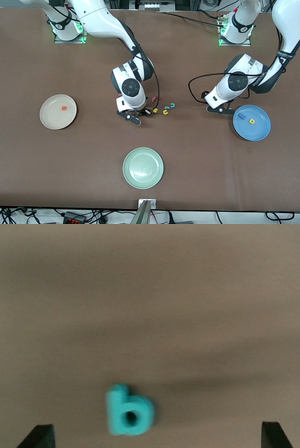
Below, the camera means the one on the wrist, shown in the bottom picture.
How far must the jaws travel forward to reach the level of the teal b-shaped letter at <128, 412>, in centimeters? 5.0
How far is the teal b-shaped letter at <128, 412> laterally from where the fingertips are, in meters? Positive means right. -0.022
